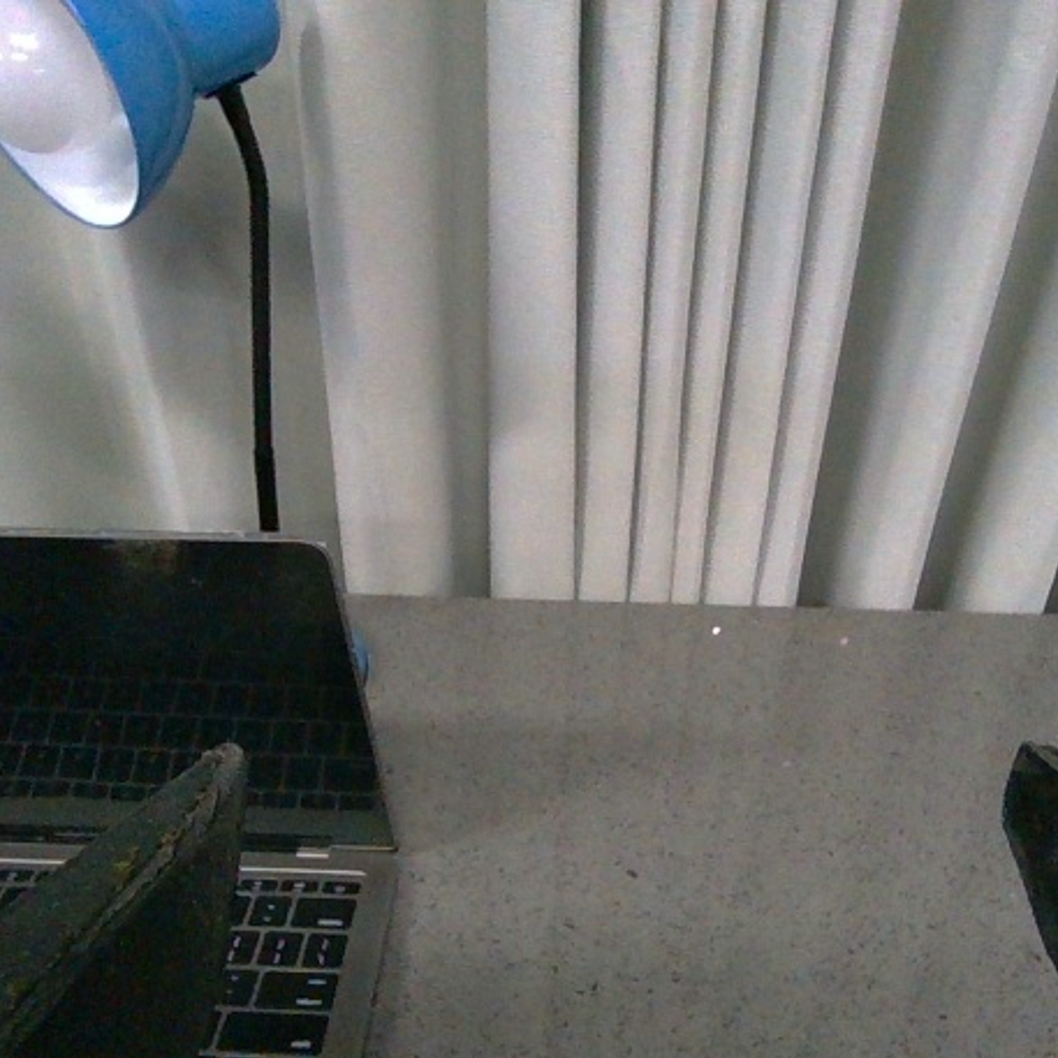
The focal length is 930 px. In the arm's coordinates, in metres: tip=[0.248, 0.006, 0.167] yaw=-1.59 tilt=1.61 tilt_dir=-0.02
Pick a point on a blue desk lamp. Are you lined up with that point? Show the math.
Blue desk lamp: at (109, 91)
Where the gripper would land, going straight down: below the picture
Gap right in the picture ≈ -0.172 m
Gap up in the picture ≈ 0.319 m
Picture right, in the arm's axes = (cos(yaw), sin(yaw)) = (cos(-1.59), sin(-1.59)) = (-0.019, -1.000)
Picture up, in the arm's axes = (-sin(yaw), cos(yaw)) = (1.000, -0.019)
Move = gap right × picture right + gap up × picture up = -0.172 × (-0.019, -1.000) + 0.319 × (1.000, -0.019) = (0.322, 0.166) m
Target = tip + move = (0.248, 0.006) + (0.322, 0.166) = (0.570, 0.172) m
Distance to move = √(0.322² + 0.166²) = 0.362 m
Lined up (within 0.02 m)? 0.362 ≥ 0.02, so no
